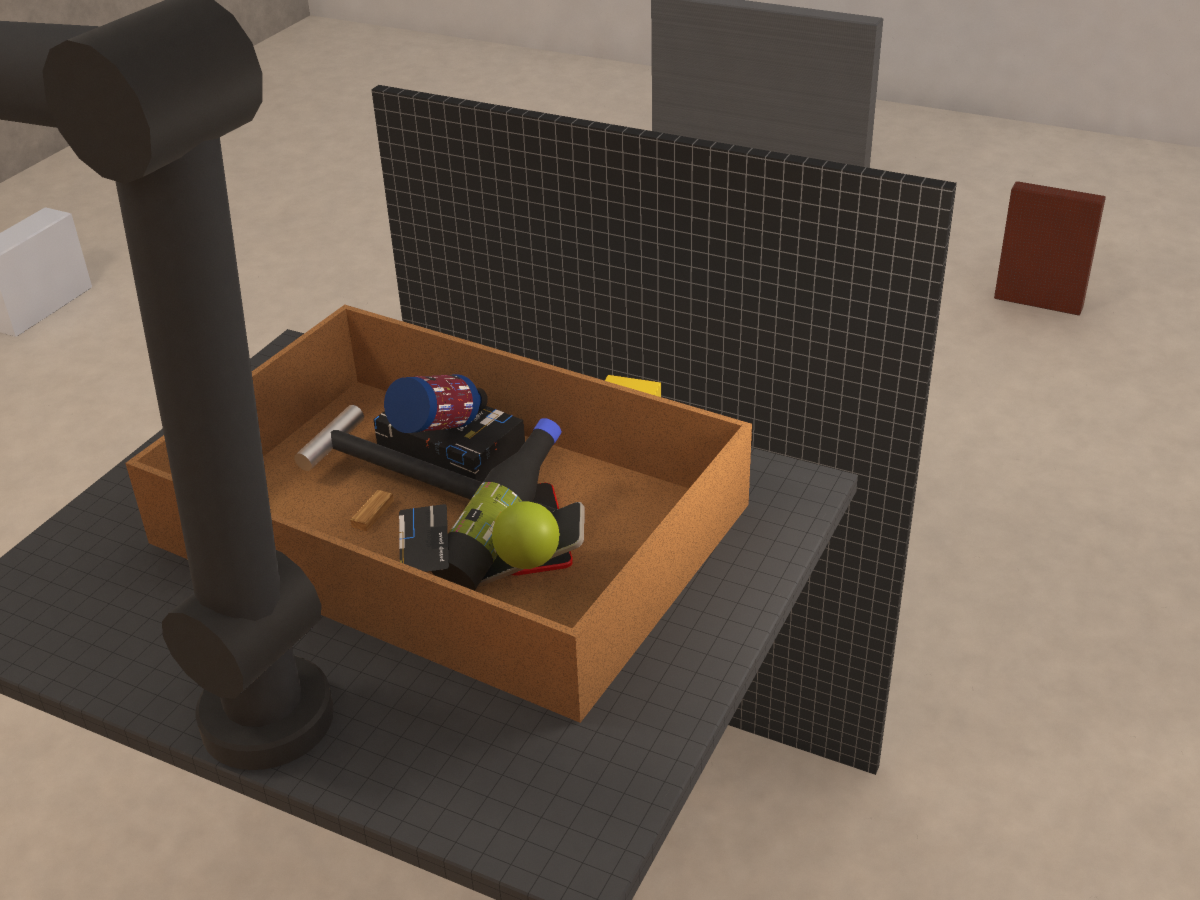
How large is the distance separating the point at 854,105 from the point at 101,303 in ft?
7.234

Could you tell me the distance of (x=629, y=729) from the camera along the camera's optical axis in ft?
4.572

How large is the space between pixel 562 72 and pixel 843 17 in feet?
5.130

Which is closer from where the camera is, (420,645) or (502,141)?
(420,645)

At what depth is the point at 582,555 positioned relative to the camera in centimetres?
160.7

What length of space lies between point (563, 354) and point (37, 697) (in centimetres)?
102.4

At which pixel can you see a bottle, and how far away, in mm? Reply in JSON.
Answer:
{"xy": [433, 403], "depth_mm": 1608}

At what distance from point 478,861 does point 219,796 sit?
1.330 m

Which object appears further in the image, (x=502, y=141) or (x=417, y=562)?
(x=502, y=141)

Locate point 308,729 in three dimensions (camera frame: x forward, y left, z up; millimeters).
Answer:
(1365, 288, -276)

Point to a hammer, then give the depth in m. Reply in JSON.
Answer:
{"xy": [381, 456], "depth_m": 1.706}

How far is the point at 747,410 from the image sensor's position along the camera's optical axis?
6.971ft

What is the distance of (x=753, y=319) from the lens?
6.649ft

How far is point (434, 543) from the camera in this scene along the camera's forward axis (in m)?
1.529

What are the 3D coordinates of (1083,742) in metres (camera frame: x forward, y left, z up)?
(2.491, -0.870, -0.526)

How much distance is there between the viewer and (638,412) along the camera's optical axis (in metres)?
1.677

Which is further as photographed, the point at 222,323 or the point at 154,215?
the point at 222,323

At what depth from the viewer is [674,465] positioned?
169.4 centimetres

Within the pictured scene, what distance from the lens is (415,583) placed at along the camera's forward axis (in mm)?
1419
